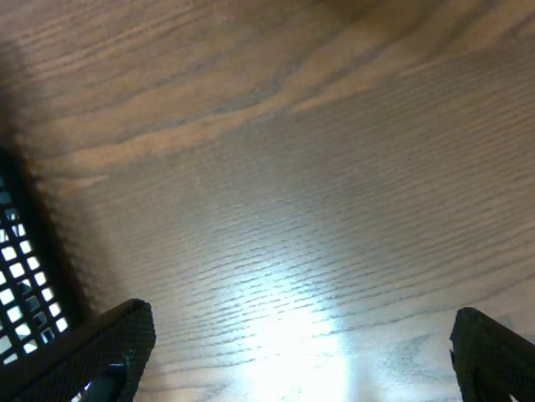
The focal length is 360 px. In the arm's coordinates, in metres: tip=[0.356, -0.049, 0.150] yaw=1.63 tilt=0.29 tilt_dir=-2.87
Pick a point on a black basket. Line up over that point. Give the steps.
Black basket: pixel (11, 302)
Spot straight below the gripper: (315, 216)
Error right in the picture ≈ -0.189 m
Error up in the picture ≈ -0.048 m
Picture right, in the arm's axes = (cos(yaw), sin(yaw)) = (cos(1.63), sin(1.63)) = (-0.059, 0.998)
Picture up, in the arm's axes = (-sin(yaw), cos(yaw)) = (-0.998, -0.059)
Move = error right · picture right + error up · picture up = -0.189 · (-0.059, 0.998) + (-0.048) · (-0.998, -0.059) = (0.059, -0.186) m
Goal = tip + move = (0.356, -0.049) + (0.059, -0.186) = (0.415, -0.235) m
Length of the move = √(0.059² + (-0.186)²) = 0.195 m
Already lined up (within 0.02 m)? 0.195 ≥ 0.02, so no
